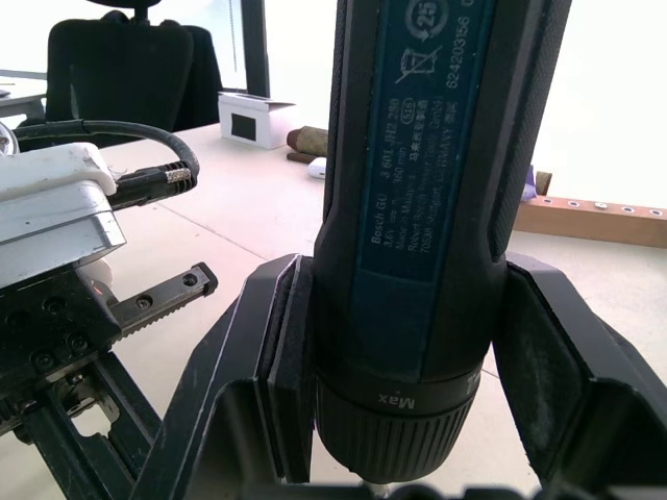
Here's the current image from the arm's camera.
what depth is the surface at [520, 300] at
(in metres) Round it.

0.07 metres

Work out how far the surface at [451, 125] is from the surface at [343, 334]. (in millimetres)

42 millimetres

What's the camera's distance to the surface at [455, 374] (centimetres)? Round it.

8 centimetres

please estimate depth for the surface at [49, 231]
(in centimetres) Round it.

10 centimetres

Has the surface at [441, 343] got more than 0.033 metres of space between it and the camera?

Yep

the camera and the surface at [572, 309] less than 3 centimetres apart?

Nope

